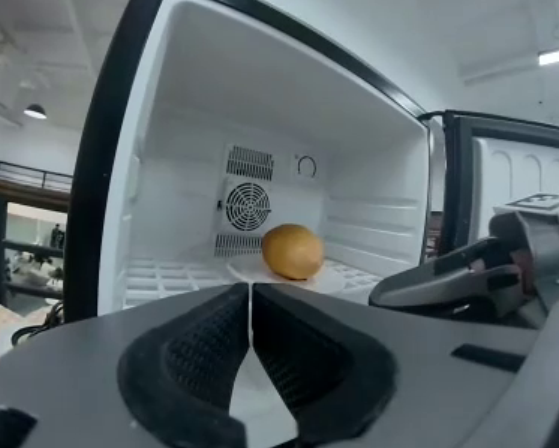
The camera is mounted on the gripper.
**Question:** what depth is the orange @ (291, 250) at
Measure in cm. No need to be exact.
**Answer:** Around 27 cm.

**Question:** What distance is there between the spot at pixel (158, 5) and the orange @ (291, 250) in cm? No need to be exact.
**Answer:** Around 27 cm.

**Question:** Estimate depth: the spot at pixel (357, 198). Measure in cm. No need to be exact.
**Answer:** Around 40 cm.

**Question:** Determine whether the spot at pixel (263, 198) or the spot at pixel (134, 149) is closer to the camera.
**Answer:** The spot at pixel (134, 149).

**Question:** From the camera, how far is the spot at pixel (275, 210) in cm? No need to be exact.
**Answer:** Around 41 cm.

